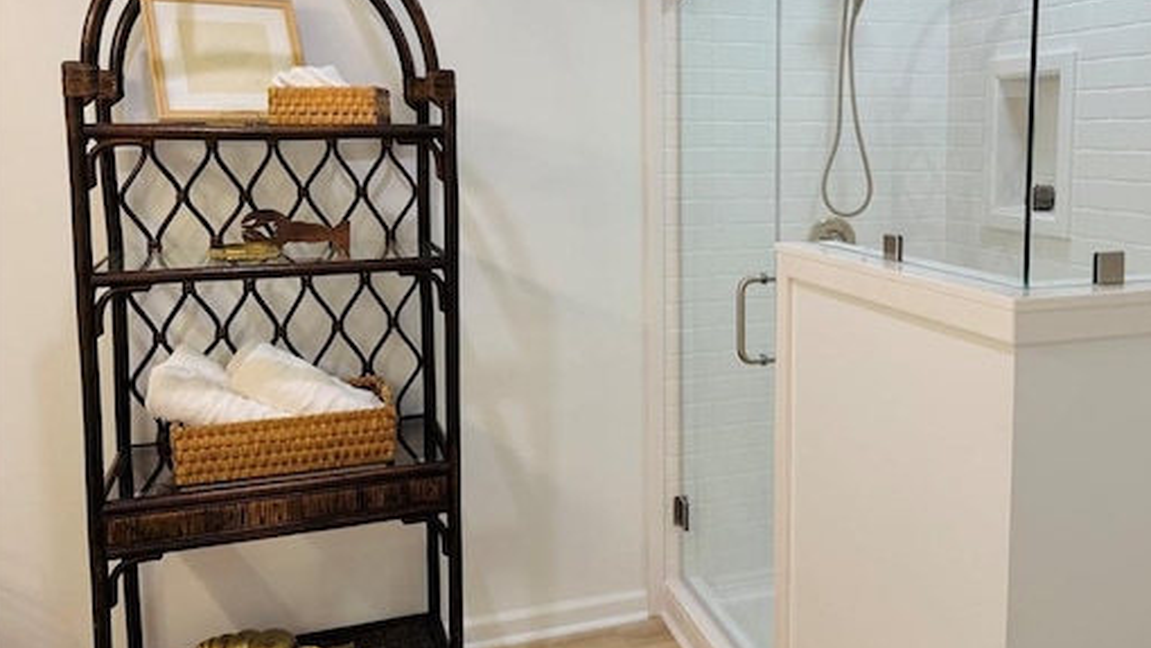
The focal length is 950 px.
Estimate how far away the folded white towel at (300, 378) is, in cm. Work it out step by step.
Edge pixels: (241, 348), (378, 407)
Actual span ≈ 31.1 cm
Span in the image = √((378 − 241)² + (407 − 348)²) = 149 px
Depth = focal length × actual span ÷ span in the image = 950 × 31.1 ÷ 149 = 198.3 cm
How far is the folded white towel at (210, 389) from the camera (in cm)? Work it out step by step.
Edge pixels: (144, 400), (280, 413)
Actual span ≈ 27.3 cm
Span in the image = √((280 − 144)² + (413 − 400)²) = 137 px
Depth = focal length × actual span ÷ span in the image = 950 × 27.3 ÷ 137 = 189.3 cm
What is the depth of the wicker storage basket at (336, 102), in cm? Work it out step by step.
Edge pixels: (267, 105), (390, 105)
Actual span ≈ 25.3 cm
Span in the image = 390 − 267 = 123 px
Depth = focal length × actual span ÷ span in the image = 950 × 25.3 ÷ 123 = 195.4 cm
